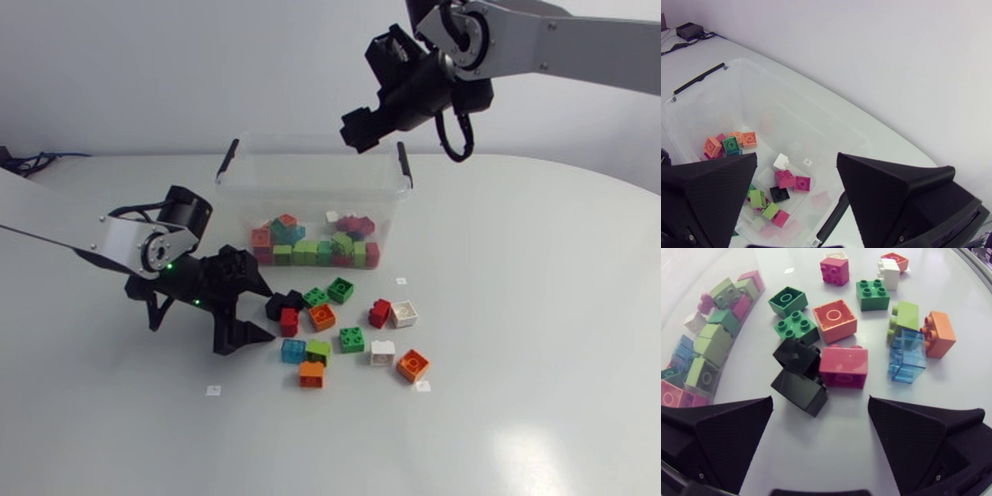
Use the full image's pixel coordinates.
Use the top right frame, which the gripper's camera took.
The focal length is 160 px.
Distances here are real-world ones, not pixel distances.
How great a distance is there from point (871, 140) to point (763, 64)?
18.33 inches

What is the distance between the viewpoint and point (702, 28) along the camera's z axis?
54.6 cm

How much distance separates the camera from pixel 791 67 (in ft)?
1.837

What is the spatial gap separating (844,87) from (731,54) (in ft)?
1.584

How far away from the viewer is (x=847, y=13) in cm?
34.8

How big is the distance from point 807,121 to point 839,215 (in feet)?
0.494

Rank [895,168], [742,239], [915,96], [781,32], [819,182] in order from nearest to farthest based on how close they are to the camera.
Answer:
1. [895,168]
2. [742,239]
3. [819,182]
4. [915,96]
5. [781,32]

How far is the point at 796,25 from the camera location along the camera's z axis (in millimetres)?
433

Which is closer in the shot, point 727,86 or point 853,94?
point 727,86

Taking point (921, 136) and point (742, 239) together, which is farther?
point (921, 136)

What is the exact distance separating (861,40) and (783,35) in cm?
27.8

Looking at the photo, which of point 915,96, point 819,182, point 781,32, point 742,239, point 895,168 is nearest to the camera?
point 895,168

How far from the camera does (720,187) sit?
2.25 inches

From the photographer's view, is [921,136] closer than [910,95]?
No

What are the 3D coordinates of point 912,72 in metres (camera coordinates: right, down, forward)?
(0.251, -0.138, 0.379)

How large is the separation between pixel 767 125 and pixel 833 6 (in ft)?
1.199

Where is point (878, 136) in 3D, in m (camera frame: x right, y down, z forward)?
(0.162, 0.040, 0.474)

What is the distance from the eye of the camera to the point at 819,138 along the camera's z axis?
0.252 metres

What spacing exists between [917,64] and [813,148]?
35.4 cm

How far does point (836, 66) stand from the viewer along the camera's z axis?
0.481 m

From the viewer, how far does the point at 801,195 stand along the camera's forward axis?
304 mm

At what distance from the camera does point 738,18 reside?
0.484 m

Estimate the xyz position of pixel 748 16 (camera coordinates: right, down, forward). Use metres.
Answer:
(-0.297, -0.437, 0.466)
